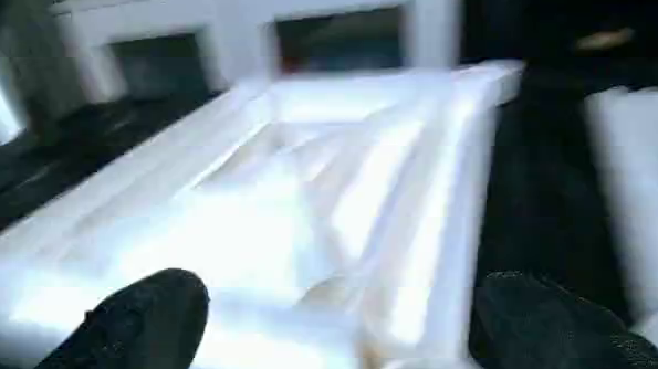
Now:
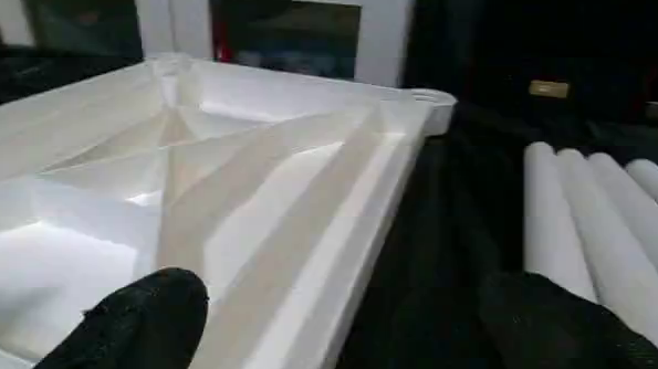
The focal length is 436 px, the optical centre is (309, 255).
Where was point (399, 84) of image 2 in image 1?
[450, 66]
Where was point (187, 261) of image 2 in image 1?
[325, 234]
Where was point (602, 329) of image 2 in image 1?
on the gripper
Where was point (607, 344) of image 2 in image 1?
on the gripper
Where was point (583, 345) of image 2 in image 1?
on the gripper
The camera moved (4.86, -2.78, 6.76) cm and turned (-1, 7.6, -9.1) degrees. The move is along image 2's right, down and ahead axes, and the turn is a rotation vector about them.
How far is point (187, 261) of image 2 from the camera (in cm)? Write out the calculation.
In image 1: (325, 234)
Lens distortion: small
Without the rotation = (325, 234) rotated by (1, -7.6, 9.1) degrees = (271, 225)
Disparity in x = 271 - 187 = 84 px
Pixels from centre = 271 - 309 = -38 px
Depth = (focal length × move right - pixels from centre × move ahead) / disparity = (436 × 4.86 - (-38) × 6.76) / 84 = (2118.96 - (-256.88)) / 84 = 2375.84 / 84 = 28.3 cm
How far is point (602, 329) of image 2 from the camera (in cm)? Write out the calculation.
In image 1: it moves with the camera, so can't triangulate
Depth ≈ 7.1 cm
